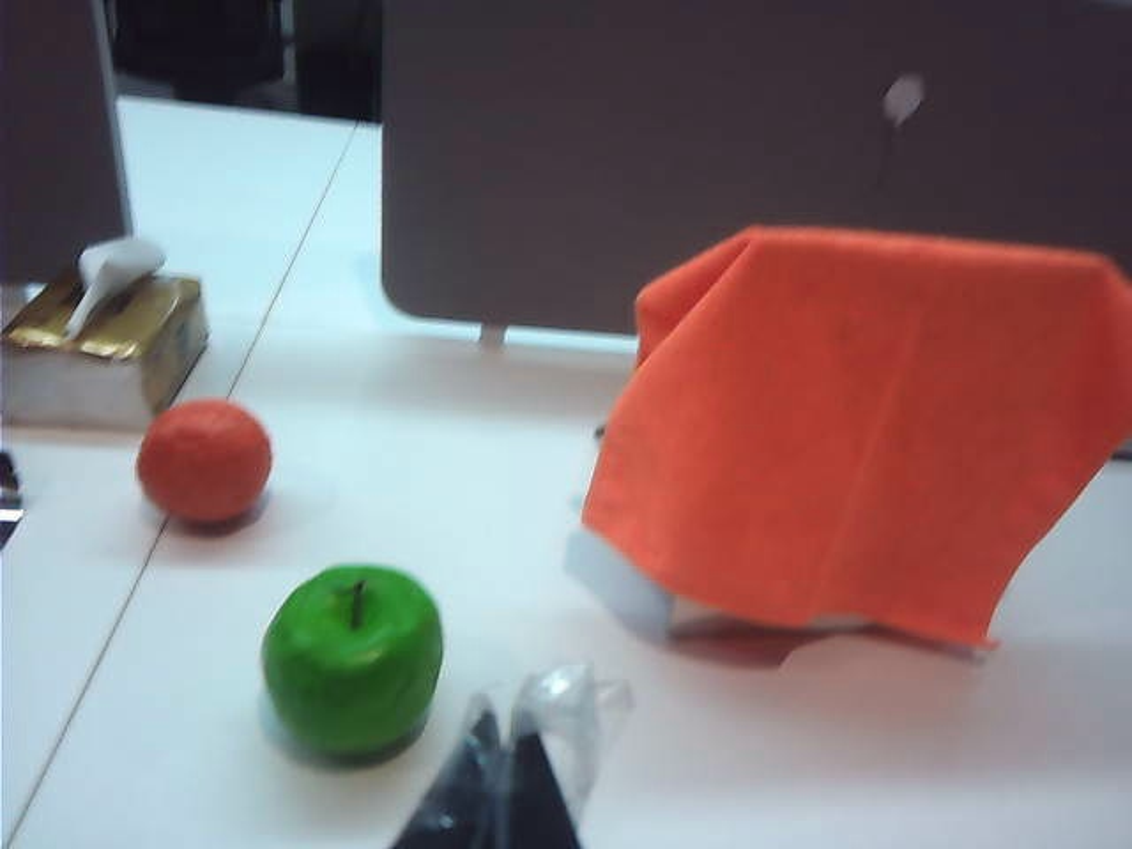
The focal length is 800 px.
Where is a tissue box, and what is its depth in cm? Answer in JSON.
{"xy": [115, 375], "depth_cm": 53.2}
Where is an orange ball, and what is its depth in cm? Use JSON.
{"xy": [206, 450], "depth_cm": 45.2}
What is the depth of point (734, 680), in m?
0.446
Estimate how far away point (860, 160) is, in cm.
67.5
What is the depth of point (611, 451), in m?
0.445
